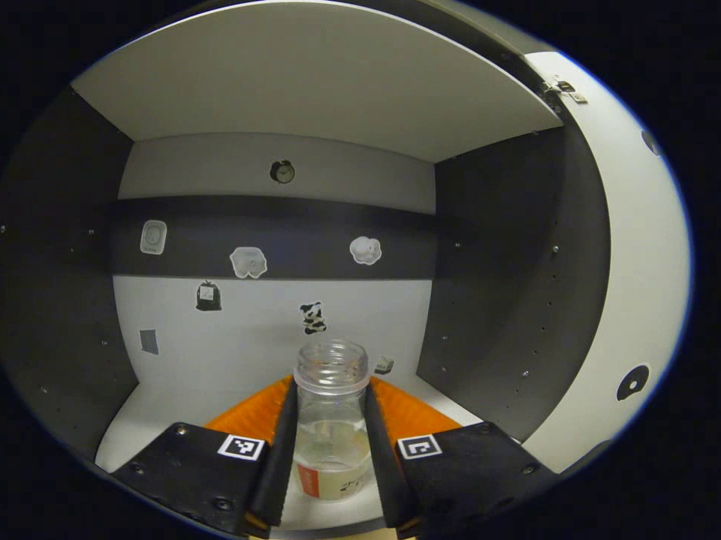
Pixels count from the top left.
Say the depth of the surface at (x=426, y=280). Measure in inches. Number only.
14.9
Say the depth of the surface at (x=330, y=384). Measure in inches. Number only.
4.5
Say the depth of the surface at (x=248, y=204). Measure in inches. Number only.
10.4
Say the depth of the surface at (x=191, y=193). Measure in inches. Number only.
9.1
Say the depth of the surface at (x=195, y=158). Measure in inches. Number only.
9.0
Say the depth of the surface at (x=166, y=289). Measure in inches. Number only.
8.9
